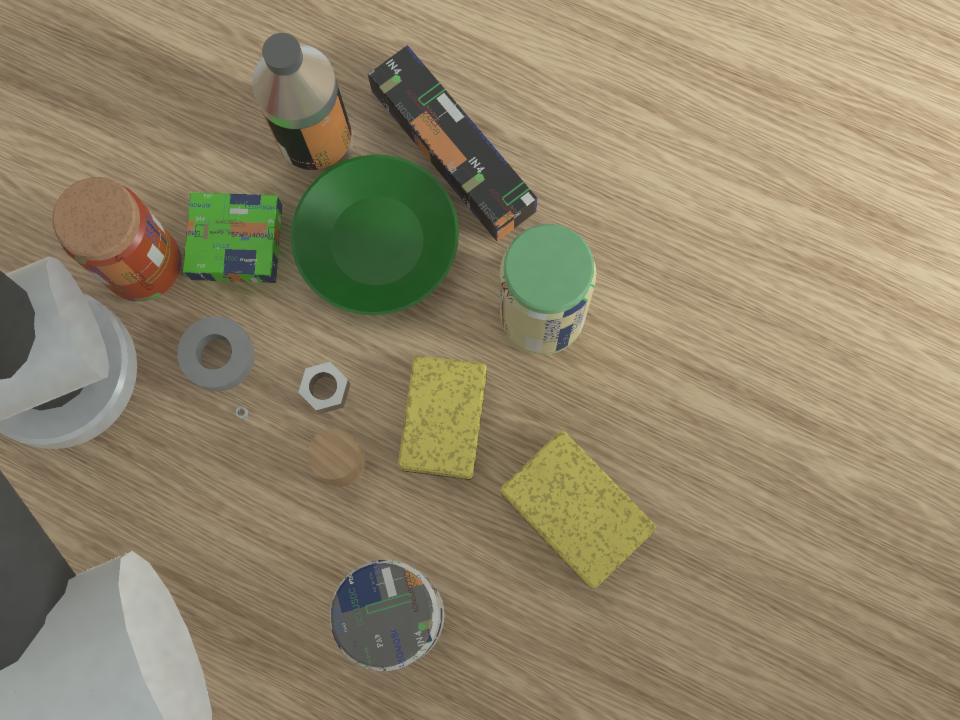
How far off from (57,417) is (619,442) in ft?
1.590

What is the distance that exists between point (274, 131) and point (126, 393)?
0.860 ft

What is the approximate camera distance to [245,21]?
43.99 inches

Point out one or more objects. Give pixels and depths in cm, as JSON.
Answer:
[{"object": "jar", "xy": [116, 239], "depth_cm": 93.2}, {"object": "bottle", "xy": [302, 105], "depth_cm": 95.2}]

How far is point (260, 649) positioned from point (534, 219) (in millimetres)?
448

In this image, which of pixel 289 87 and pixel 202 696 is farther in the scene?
pixel 289 87

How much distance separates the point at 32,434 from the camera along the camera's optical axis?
3.282 ft

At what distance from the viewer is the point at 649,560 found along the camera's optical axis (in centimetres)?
100.3

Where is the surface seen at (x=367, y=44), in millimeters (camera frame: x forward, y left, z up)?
(1110, 107, 299)

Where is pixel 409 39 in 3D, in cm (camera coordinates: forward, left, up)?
(111.0, 6.7, 30.4)

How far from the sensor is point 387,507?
1017 millimetres

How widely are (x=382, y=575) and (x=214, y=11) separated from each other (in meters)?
0.578

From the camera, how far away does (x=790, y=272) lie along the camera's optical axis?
3.463 feet

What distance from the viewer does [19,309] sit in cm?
86.6

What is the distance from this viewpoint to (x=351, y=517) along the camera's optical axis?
1.015 metres

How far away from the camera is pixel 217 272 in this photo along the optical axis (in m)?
1.037

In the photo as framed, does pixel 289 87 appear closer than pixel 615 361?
Yes

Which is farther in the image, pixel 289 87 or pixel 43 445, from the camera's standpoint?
pixel 43 445
